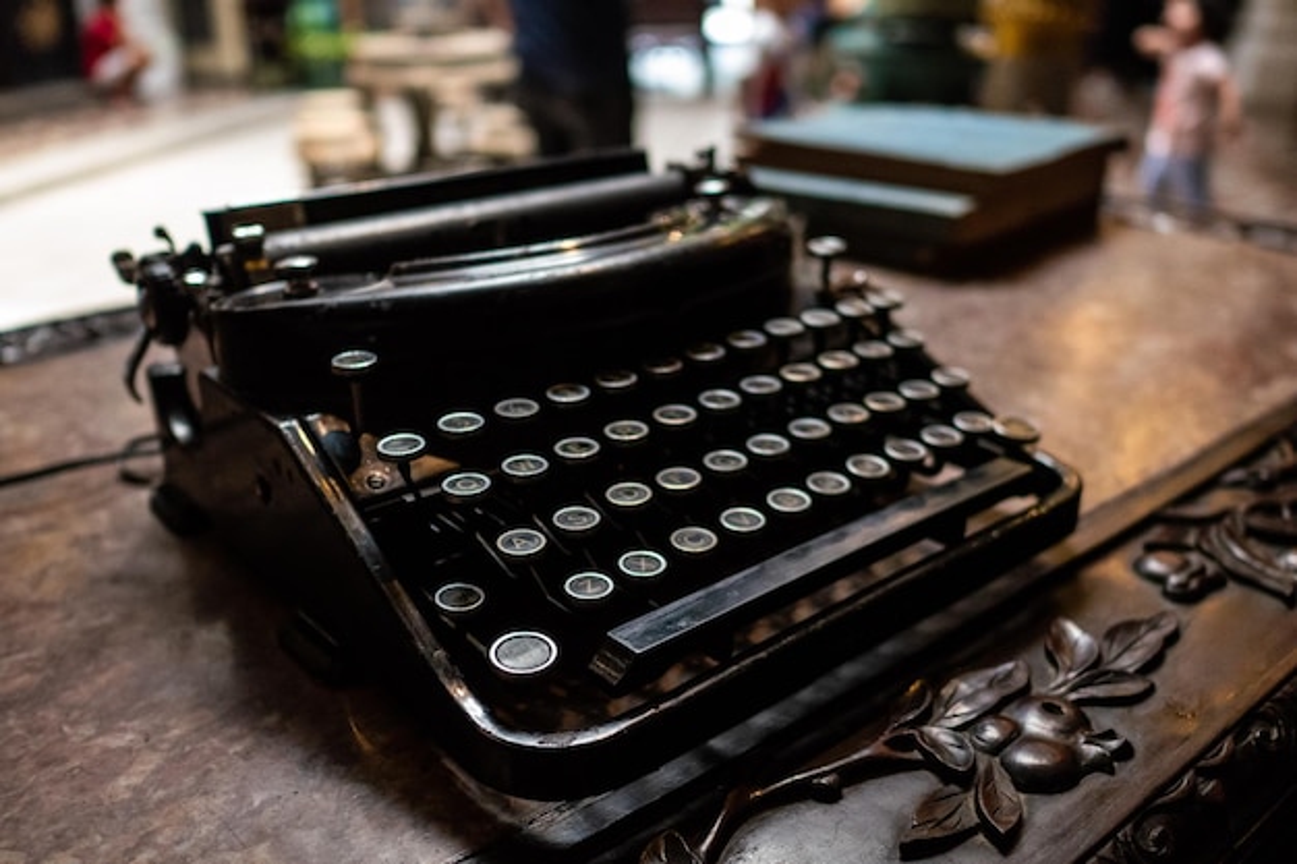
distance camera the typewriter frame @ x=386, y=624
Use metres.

0.469 metres

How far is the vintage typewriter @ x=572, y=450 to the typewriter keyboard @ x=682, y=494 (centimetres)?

3.6 centimetres

